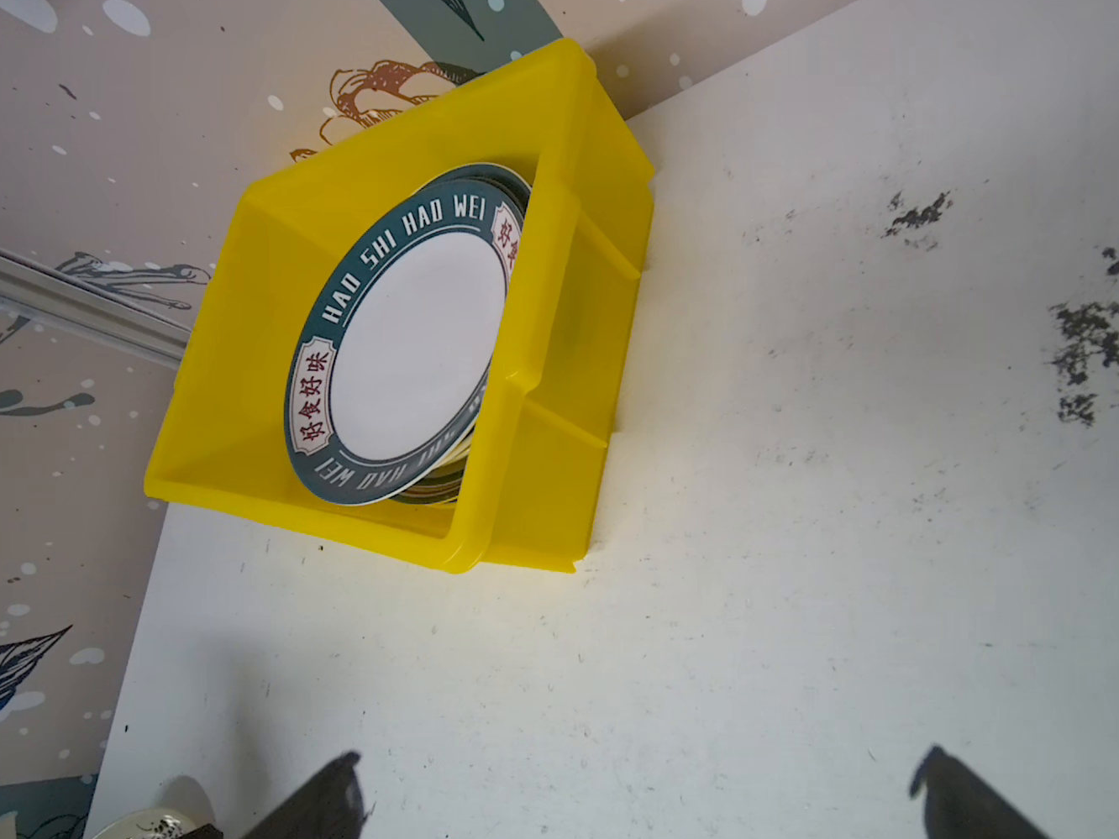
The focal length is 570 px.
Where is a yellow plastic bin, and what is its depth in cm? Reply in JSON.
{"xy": [274, 249], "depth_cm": 47.5}
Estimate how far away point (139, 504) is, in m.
0.664
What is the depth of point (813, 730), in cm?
23.2
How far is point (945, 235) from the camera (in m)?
0.255
